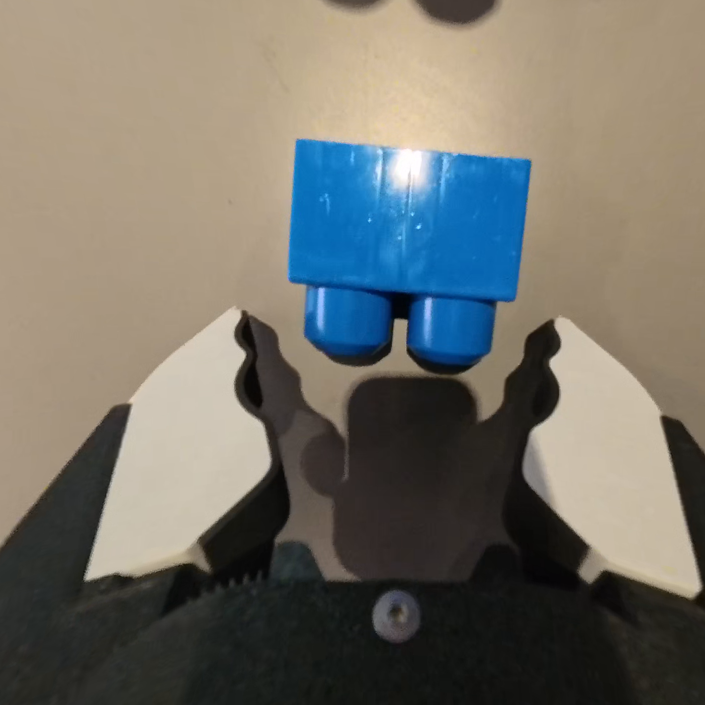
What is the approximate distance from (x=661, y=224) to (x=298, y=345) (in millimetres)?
133

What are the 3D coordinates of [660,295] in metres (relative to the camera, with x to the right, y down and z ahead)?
(0.108, -0.021, 0.127)

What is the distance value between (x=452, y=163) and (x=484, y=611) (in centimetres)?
9.6

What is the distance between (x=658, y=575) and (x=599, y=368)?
0.166ft

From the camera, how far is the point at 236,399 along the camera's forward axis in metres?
0.090

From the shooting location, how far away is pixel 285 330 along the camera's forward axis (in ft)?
0.483

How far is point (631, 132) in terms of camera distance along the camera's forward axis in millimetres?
121

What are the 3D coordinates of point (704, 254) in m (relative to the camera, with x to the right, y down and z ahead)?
(0.121, -0.034, 0.123)

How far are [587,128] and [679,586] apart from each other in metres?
0.133

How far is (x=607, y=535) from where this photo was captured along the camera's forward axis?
0.060m

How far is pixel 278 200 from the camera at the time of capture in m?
0.141

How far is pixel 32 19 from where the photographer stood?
0.143 m

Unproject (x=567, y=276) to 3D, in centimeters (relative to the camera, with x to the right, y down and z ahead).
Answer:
(7.5, -2.7, 13.1)

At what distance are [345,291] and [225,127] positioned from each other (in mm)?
78

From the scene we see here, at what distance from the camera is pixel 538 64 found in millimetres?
123

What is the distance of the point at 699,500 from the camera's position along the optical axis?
6.3 centimetres

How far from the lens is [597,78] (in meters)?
0.120

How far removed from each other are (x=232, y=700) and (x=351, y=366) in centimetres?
10.6
